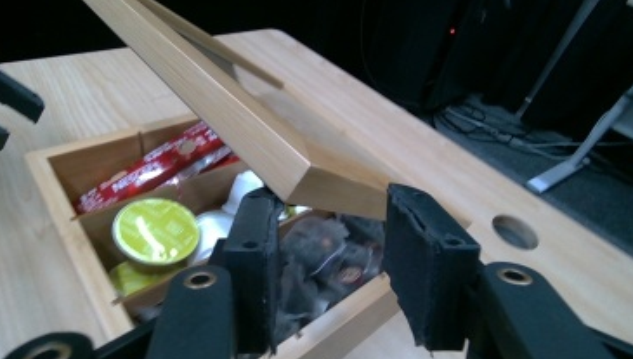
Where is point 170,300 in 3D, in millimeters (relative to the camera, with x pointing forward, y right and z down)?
(60, -24, 20)

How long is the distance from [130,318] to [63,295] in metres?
0.10

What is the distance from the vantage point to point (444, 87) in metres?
1.76

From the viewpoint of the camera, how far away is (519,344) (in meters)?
0.05

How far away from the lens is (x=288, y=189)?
99 mm

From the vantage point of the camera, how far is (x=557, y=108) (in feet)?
6.10

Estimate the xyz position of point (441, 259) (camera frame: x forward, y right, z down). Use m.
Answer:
(0.071, 0.023, 0.015)

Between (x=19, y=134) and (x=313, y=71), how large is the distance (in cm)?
40.1

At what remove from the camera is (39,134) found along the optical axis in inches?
15.12

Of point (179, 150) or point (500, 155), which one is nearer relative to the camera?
point (179, 150)

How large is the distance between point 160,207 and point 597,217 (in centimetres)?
177.1

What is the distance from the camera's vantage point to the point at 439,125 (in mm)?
1844

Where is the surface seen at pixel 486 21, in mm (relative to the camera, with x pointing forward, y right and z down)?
(1609, 708, -659)

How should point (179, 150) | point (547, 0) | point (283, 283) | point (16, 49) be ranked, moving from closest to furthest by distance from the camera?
point (283, 283) → point (179, 150) → point (16, 49) → point (547, 0)

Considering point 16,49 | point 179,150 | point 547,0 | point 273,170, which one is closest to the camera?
point 273,170

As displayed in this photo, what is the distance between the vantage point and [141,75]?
51.1cm

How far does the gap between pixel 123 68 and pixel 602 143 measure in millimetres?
2020

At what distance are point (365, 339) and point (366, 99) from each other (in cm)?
37.8

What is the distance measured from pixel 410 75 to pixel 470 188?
4.346 ft

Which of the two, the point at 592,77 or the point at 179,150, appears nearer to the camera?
the point at 179,150

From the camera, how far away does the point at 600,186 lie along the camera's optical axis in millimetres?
1707

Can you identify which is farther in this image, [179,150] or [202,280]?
[179,150]

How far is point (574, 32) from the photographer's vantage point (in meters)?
1.69
